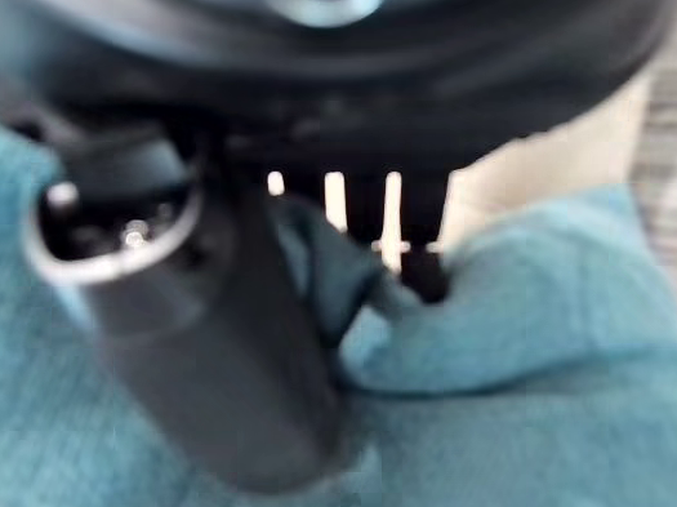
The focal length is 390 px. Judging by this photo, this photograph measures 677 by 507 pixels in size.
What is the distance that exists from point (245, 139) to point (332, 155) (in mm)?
16

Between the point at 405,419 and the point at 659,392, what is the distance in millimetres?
77

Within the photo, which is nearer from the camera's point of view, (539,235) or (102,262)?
(102,262)

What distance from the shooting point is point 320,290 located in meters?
0.096

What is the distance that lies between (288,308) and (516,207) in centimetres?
23.0

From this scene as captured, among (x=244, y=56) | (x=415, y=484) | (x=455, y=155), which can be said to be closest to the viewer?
(x=244, y=56)

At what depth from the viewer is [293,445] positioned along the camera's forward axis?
0.087m

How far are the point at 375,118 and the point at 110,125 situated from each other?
3.9cm

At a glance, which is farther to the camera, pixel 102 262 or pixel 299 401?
pixel 299 401

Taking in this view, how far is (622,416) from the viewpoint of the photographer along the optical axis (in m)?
0.104

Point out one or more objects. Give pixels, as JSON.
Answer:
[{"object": "cloth", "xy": [529, 374]}]

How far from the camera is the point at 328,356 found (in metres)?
0.098

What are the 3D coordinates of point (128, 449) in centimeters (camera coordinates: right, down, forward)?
(-4.8, 4.5, 9.1)

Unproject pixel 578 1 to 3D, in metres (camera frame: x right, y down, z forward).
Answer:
(0.029, -0.030, 0.045)

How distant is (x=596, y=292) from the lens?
0.110m

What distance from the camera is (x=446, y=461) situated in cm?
9.7

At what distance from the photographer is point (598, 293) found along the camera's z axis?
0.110 metres

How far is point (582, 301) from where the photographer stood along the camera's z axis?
0.107 meters
